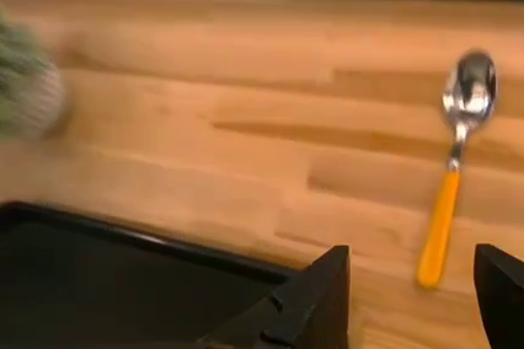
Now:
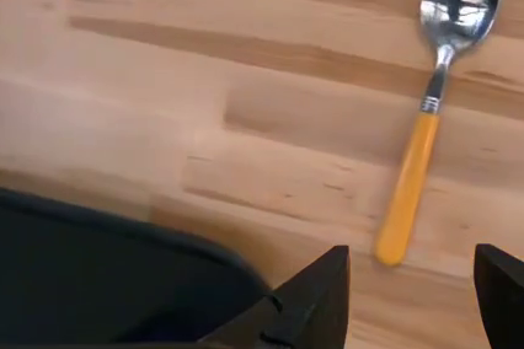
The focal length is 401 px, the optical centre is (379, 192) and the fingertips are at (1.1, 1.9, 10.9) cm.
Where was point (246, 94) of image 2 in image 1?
[324, 165]
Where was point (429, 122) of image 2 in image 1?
[453, 178]
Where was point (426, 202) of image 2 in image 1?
[454, 237]
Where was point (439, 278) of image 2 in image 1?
[468, 299]
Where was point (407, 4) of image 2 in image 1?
[434, 99]
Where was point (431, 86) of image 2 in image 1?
[453, 153]
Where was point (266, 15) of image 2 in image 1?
[339, 113]
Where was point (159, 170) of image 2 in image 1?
[259, 221]
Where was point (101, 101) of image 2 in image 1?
[225, 175]
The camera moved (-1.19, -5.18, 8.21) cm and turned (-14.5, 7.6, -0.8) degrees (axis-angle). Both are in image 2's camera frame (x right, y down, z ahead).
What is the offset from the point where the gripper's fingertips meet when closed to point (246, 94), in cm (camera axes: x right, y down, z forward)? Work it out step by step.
Match in image 1: (324, 165)
Lens distortion: small
Without the rotation = (324, 165) rotated by (14.5, -7.6, 0.8) degrees = (265, 55)
Disparity in y = 55 - 94 = -39 px
Pixels from centre = 55 - 192 = -137 px
Depth = (focal length * move down - pixels from centre * move ahead) / disparity = (401 * (-5.18) - (-137) * 8.21) / (-39) = (-2077.18 - (-1124.77)) / (-39) = -952.41 / (-39) = 24.4 cm
Right of the camera = (x - centre x) * depth / focal length = (246 - 379) * 24.4 / 401 = -8.1 cm
Down from the camera = (y - centre y) * depth / focal length = (94 - 192) * 24.4 / 401 = -6.0 cm
From the fingertips = (right, down, depth) - fingertips = (-8.1, -6.0, 24.4) - (1.1, 1.9, 10.9) = (-9.2, -7.9, 13.5) cm
Between the fingers? no
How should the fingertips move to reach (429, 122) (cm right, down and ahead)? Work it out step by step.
Match in image 1: (453, 178)
Lens distortion: small
Without the rotation = (453, 178) rotated by (14.5, -7.6, 0.8) degrees = (402, 75)
Disparity in y = 75 - 122 = -47 px
Pixels from centre = 75 - 192 = -117 px
Depth = (focal length * move down - pixels from centre * move ahead) / disparity = (401 * (-5.18) - (-117) * 8.21) / (-47) = (-2077.18 - (-960.57)) / (-47) = -1116.61 / (-47) = 23.8 cm
Right of the camera = (x - centre x) * depth / focal length = (429 - 379) * 23.8 / 401 = 3.0 cm
Down from the camera = (y - centre y) * depth / focal length = (122 - 192) * 23.8 / 401 = -4.2 cm
From the fingertips = (right, down, depth) - fingertips = (3.0, -4.2, 23.8) - (1.1, 1.9, 10.9) = (1.9, -6.1, 12.9) cm
Between the fingers? no
